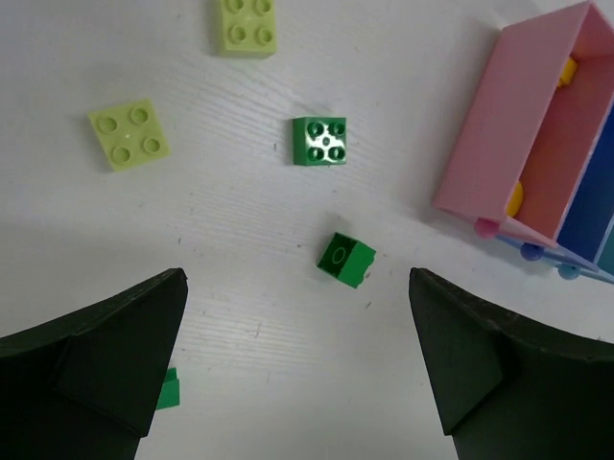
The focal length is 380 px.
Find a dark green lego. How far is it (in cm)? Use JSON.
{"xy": [320, 143], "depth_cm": 24.7}
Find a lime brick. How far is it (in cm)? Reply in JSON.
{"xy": [247, 19], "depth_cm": 21.1}
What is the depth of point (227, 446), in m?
0.287
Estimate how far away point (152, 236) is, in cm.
23.1
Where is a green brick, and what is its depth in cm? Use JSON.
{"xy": [129, 131], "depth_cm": 19.7}
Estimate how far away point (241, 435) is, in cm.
29.0
